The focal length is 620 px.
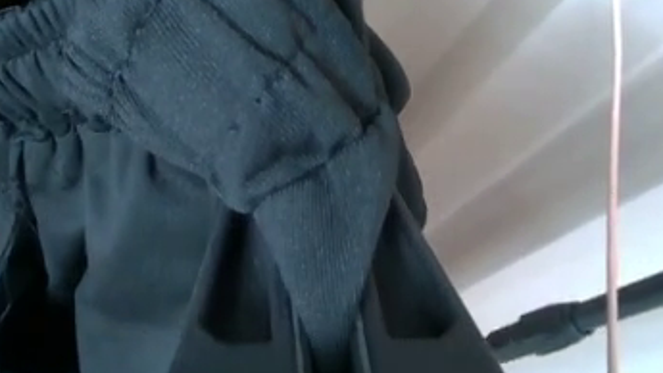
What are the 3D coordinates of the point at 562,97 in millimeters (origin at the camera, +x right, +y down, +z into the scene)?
(270, -106, 766)

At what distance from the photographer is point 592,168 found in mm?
770

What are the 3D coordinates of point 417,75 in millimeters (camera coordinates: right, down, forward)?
(124, -161, 923)

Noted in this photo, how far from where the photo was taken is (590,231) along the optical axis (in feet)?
2.641

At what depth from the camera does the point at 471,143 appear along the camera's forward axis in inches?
35.35

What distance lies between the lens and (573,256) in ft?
2.756

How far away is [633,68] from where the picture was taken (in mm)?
689

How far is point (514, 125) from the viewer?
2.738ft

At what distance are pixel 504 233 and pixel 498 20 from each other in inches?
11.94

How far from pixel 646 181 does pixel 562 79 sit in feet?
0.479

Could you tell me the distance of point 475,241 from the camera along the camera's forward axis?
0.965 metres

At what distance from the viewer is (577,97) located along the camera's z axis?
75.1 centimetres

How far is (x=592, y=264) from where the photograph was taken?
82.0cm

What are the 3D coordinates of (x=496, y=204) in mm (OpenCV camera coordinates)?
(230, 25, 908)
